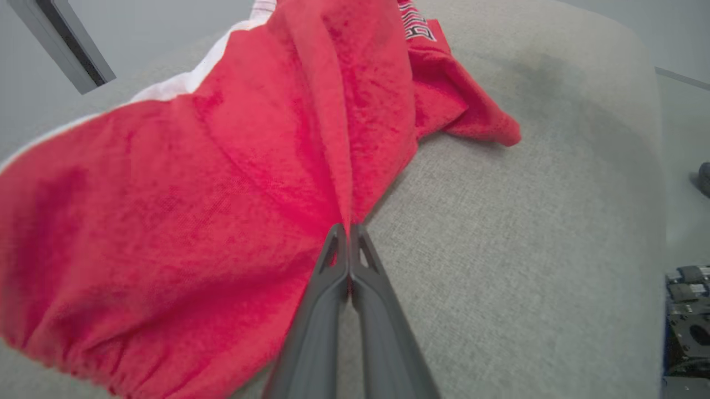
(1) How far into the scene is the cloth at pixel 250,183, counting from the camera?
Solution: 128 mm
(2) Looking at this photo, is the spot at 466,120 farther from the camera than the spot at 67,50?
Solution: No
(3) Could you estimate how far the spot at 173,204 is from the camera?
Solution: 115 mm
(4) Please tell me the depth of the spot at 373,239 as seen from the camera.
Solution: 136 mm
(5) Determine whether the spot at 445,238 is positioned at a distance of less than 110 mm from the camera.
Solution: No
